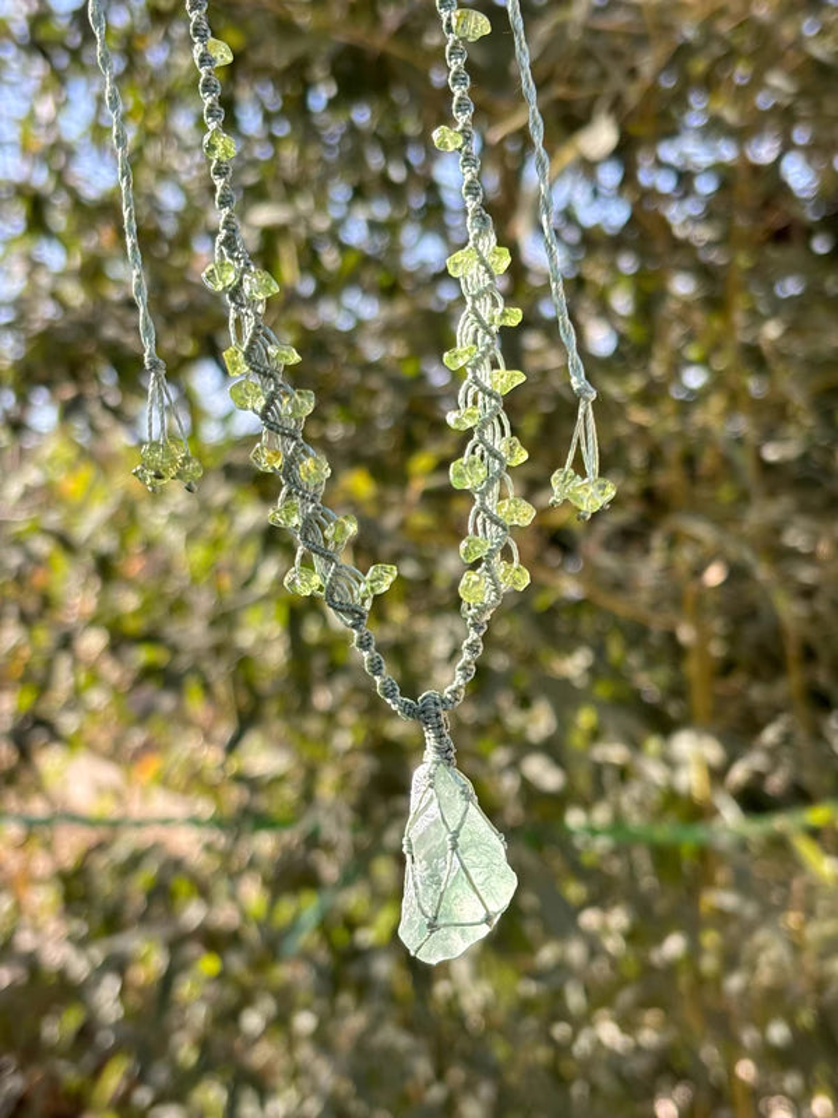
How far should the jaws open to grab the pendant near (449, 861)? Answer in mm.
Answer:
Edge to edge, the pendant near (449, 861) spans 16 mm.
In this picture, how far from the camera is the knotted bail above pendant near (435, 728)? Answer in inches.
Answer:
The knotted bail above pendant near (435, 728) is at a depth of 12.3 in.
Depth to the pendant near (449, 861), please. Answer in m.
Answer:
In this image, the depth of the pendant near (449, 861) is roughly 0.313 m.
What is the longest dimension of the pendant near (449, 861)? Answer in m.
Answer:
Judging from the image, the pendant near (449, 861) is about 0.040 m long.
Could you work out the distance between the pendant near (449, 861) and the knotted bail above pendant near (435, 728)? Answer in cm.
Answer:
The pendant near (449, 861) and the knotted bail above pendant near (435, 728) are 2.2 cm apart.
